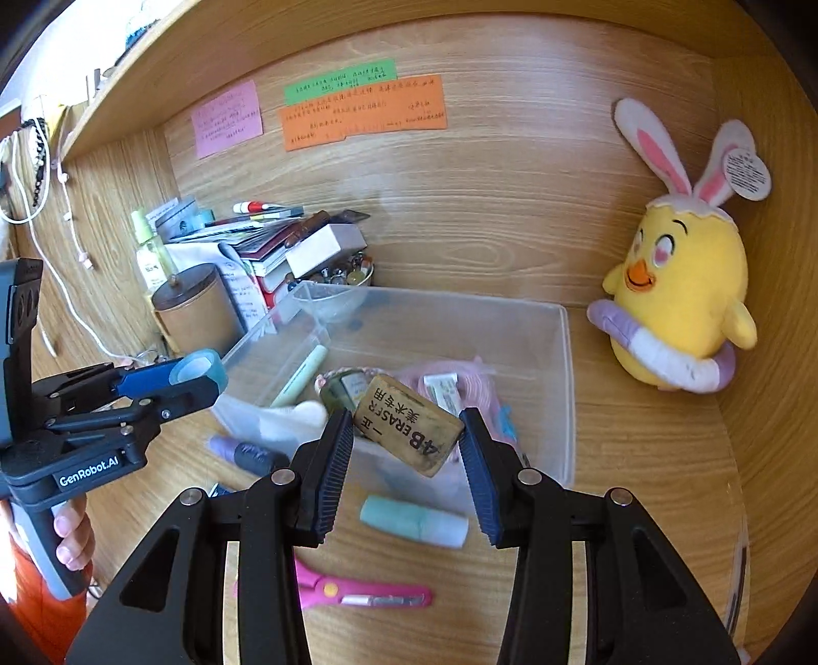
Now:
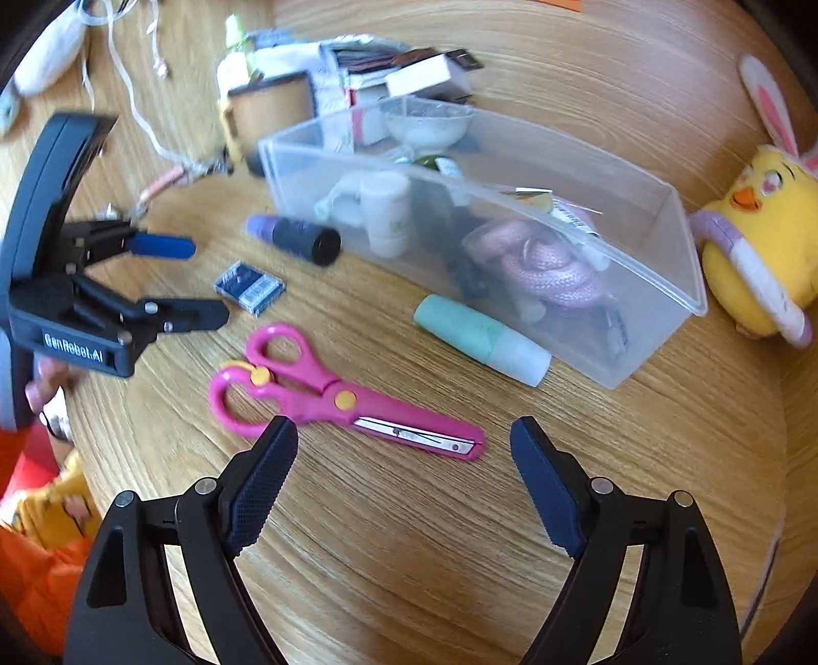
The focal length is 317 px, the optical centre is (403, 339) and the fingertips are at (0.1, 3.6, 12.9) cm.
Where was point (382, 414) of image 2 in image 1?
[358, 591]
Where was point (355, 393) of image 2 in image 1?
[336, 583]
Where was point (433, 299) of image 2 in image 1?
[371, 500]
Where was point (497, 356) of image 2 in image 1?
[425, 536]
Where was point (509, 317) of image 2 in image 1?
[430, 498]
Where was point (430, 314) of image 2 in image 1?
[371, 513]
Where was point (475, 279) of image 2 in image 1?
[400, 472]
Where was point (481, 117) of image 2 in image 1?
[375, 295]
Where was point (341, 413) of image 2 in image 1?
[330, 598]
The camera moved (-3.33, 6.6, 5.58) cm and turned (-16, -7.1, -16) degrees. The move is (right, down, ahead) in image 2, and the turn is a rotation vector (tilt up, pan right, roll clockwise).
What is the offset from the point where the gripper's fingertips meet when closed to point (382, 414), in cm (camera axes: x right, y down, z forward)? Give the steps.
Same point in image 1: (358, 591)
Lens distortion: too large to triangulate
Depth by eye ~ 13.0 cm
Right of the camera = (x - centre x) * depth / focal length = (382 - 403) * 13.0 / 317 = -0.9 cm
Down from the camera = (y - centre y) * depth / focal length = (414 - 339) * 13.0 / 317 = 3.1 cm
Offset = (right, down, depth) - fingertips = (-0.9, 3.1, 13.0) - (0.1, 3.6, 12.9) = (-1.0, -0.5, 0.1) cm
Is that point where the fingertips would close? yes
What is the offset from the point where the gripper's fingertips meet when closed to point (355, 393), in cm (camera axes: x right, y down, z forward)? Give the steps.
Same point in image 1: (336, 583)
Lens distortion: too large to triangulate
Depth by eye ~ 13.4 cm
Right of the camera = (x - centre x) * depth / focal length = (355 - 403) * 13.4 / 317 = -2.0 cm
Down from the camera = (y - centre y) * depth / focal length = (393 - 339) * 13.4 / 317 = 2.3 cm
Offset = (right, down, depth) - fingertips = (-2.0, 2.3, 13.4) - (0.1, 3.6, 12.9) = (-2.1, -1.3, 0.5) cm
Is that point where the fingertips would close? maybe
